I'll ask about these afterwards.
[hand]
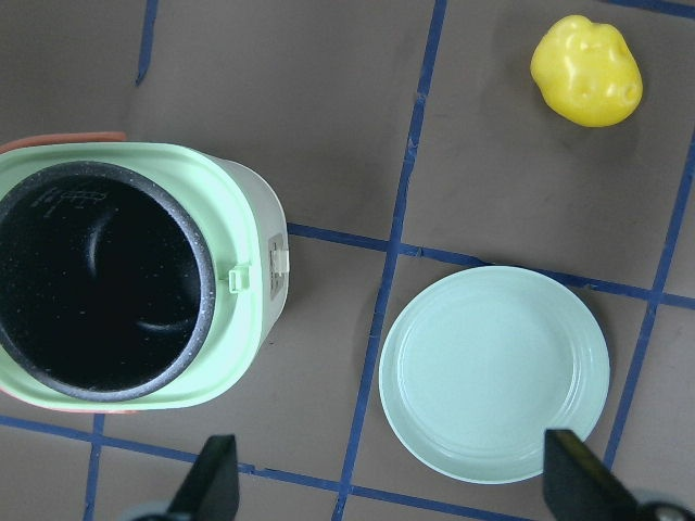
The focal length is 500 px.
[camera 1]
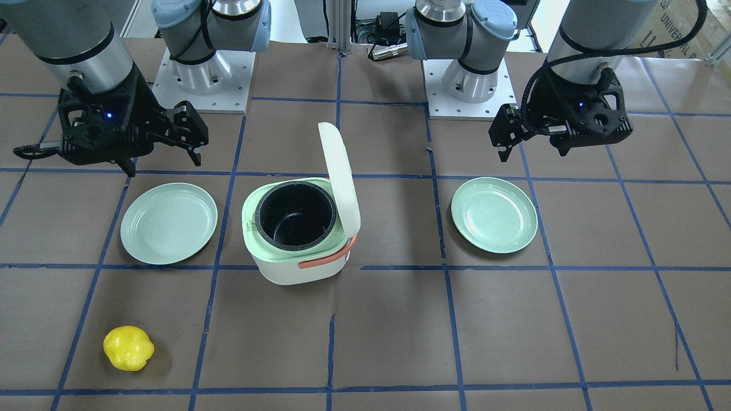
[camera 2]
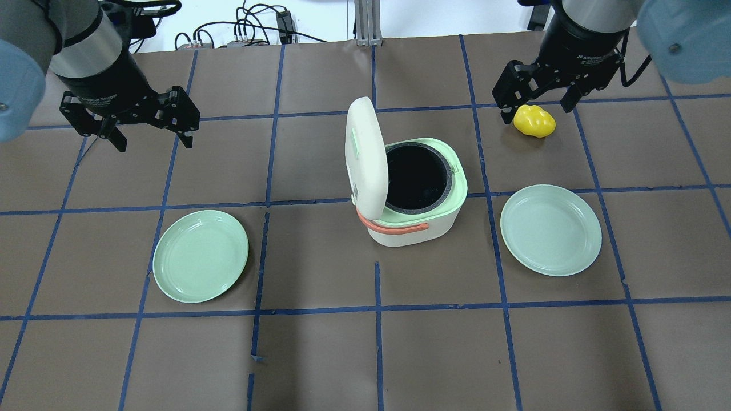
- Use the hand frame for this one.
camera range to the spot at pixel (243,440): 48.6 cm.
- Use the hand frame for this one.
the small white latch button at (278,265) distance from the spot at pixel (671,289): 35.1 cm.
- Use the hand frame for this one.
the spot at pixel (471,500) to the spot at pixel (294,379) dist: 20.9 cm.
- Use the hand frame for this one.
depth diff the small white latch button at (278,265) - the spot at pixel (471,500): -12.0 cm.
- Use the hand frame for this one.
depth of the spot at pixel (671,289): 44.9 cm.
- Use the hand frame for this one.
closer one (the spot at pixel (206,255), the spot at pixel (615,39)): The spot at pixel (206,255).
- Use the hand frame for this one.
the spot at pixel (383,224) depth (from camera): 45.2 cm.
